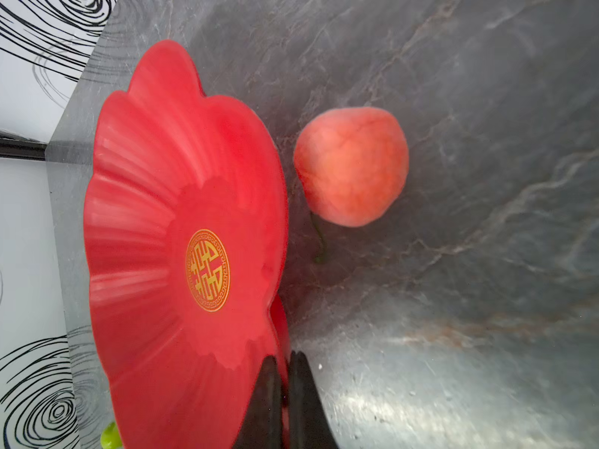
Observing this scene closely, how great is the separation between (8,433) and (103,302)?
55.6 centimetres

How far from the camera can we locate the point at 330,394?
5.51 inches

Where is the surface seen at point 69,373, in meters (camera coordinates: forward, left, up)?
(0.539, 0.524, -0.316)

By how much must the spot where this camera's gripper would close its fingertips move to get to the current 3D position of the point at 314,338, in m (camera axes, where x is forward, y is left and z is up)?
(0.048, -0.014, -0.010)

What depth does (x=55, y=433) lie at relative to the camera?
20.04 inches

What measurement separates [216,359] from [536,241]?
0.632ft

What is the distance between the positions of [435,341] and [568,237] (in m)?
0.056

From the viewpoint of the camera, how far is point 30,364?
1.625 feet

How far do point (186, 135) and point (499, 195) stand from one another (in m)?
0.166

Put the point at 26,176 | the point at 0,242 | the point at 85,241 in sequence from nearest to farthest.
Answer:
the point at 85,241 < the point at 0,242 < the point at 26,176

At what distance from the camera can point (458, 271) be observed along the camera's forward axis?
10.3 cm

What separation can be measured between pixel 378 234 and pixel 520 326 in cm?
5.7

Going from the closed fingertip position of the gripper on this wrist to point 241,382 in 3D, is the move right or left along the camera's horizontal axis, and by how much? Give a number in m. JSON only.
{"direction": "left", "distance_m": 0.032}

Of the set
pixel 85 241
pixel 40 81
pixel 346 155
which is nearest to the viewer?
pixel 346 155

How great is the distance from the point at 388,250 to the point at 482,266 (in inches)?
1.33

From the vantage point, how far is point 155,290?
228 mm

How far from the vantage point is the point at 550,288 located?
0.292 feet

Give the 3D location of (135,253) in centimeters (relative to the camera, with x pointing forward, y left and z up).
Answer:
(22.7, 15.4, -2.5)

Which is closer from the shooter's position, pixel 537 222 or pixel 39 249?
pixel 537 222

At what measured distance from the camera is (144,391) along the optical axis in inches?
7.74

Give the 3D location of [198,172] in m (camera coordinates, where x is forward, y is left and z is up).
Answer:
(0.178, 0.073, 0.035)

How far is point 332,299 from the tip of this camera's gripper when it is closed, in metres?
0.048

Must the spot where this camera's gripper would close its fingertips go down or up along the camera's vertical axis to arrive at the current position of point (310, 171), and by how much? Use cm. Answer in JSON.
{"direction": "up", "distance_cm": 6.8}

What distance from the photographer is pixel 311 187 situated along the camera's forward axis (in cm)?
9.4

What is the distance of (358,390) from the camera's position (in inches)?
5.12

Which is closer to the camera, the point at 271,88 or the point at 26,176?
the point at 271,88

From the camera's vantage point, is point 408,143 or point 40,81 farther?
point 40,81
